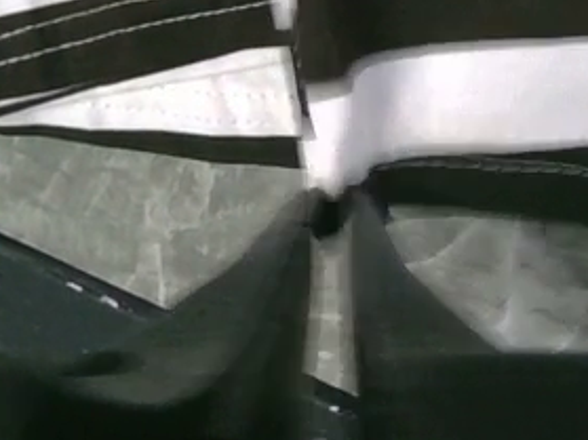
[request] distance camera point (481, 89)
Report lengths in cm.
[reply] 14.9
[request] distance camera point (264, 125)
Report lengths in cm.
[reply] 18.4
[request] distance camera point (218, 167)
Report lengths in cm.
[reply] 19.7
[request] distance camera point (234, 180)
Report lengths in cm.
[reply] 19.6
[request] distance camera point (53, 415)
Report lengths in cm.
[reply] 3.5
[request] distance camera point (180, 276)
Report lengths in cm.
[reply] 21.6
